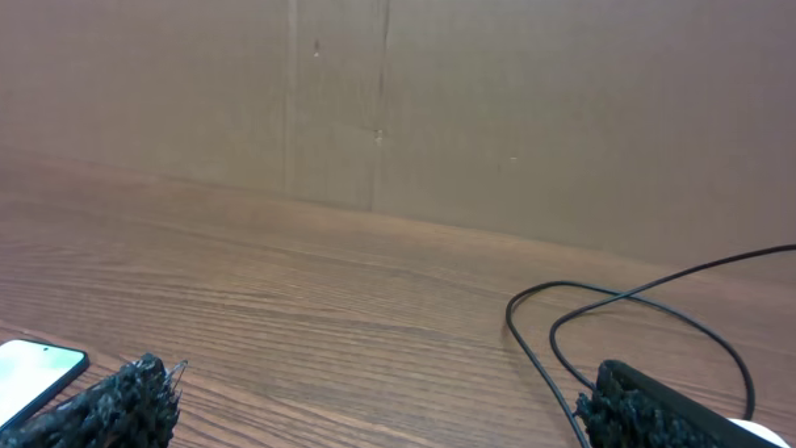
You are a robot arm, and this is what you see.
[request] How far sideways must you move the gripper to be aligned with the phone located at x=26, y=369? Give it in millimetres. Reply in plain English.
[reply] 273 mm to the left, roughly.
[request] Work out how far the phone located at x=26, y=369 is from the camera's viewpoint. Give it in millimetres. Reply in plain English.
[reply] Looks like 317 mm.
